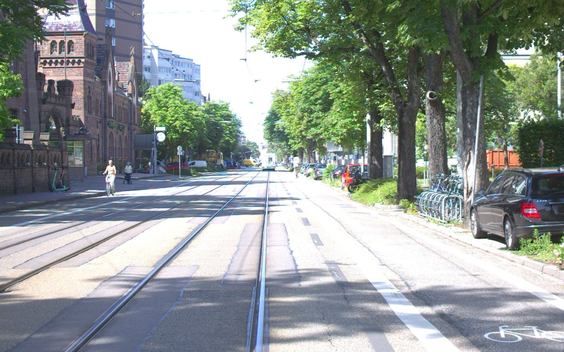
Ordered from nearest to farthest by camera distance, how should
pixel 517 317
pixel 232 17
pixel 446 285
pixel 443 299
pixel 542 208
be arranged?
1. pixel 517 317
2. pixel 443 299
3. pixel 446 285
4. pixel 542 208
5. pixel 232 17

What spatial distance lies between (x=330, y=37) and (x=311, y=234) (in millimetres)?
26191

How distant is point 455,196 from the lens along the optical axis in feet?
81.3

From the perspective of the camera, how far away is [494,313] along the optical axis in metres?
10.2

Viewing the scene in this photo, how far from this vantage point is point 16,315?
9835 mm

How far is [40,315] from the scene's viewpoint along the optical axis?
990cm

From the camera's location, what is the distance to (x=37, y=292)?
1151 centimetres

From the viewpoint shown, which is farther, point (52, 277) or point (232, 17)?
point (232, 17)

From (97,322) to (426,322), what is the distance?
311 centimetres

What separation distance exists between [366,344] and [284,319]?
139cm

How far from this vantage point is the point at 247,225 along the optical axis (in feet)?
76.1

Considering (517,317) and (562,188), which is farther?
(562,188)

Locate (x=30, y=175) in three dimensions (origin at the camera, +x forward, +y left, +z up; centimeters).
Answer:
(4555, 1124, 2)

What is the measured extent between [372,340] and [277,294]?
2.86 metres

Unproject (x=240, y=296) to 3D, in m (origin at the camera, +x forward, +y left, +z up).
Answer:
(11.27, 0.46, -1.32)

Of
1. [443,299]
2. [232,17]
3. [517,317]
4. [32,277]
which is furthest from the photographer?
[232,17]

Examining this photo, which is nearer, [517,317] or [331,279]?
[517,317]

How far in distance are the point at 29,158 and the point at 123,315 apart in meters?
37.2

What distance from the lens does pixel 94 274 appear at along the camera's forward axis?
13.2 meters

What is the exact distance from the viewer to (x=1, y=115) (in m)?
48.3

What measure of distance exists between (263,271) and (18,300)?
3.86 m

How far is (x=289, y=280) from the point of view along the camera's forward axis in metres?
12.7

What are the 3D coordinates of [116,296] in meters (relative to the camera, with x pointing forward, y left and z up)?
(11.20, 1.82, -1.32)
